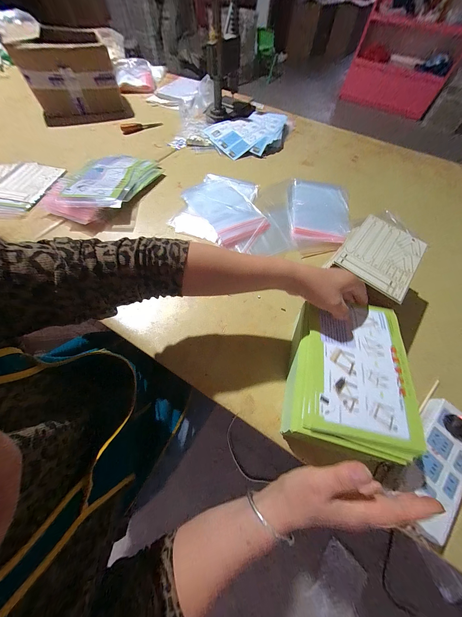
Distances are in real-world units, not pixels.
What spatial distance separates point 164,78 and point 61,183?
97.7cm

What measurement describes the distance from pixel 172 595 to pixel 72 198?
2.430ft

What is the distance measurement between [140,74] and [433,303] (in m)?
1.50

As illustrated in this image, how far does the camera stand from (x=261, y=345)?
1.309ft

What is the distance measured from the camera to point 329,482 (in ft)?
0.70

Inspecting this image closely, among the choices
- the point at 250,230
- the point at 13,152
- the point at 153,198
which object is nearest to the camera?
the point at 250,230

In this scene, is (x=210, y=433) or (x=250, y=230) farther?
(x=210, y=433)

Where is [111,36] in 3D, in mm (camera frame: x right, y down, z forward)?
(-548, -1248, 891)

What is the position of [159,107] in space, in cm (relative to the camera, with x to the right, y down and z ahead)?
(-33.7, -95.2, 92.1)

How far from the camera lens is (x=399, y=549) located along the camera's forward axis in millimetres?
746

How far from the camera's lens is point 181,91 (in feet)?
3.05

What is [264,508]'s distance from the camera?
0.24 meters

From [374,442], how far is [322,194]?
25.89 inches

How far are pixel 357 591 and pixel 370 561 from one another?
0.341 ft

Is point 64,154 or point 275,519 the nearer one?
point 275,519

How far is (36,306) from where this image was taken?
0.619 feet

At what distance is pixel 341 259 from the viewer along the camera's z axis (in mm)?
367

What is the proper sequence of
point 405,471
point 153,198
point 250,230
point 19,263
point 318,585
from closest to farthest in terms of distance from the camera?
point 19,263
point 405,471
point 250,230
point 153,198
point 318,585

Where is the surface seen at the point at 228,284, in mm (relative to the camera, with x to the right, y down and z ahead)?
(-5, -37, 303)

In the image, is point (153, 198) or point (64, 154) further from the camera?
point (64, 154)

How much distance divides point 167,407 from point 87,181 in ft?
2.11

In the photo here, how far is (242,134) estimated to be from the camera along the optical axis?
2.417 ft

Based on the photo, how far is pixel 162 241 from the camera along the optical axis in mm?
256
